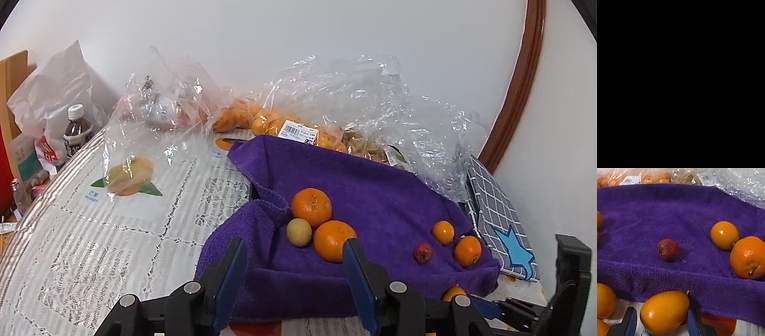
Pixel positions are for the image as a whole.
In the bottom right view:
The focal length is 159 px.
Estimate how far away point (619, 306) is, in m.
0.147
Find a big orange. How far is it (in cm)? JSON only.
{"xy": [750, 257], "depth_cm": 12.5}
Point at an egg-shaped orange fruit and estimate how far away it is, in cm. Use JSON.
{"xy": [664, 312], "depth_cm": 10.9}
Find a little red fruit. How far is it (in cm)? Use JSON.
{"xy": [668, 249], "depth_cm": 16.1}
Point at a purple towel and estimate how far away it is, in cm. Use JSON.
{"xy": [658, 210], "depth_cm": 25.5}
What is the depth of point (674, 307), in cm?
11.2
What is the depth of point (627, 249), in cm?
19.3
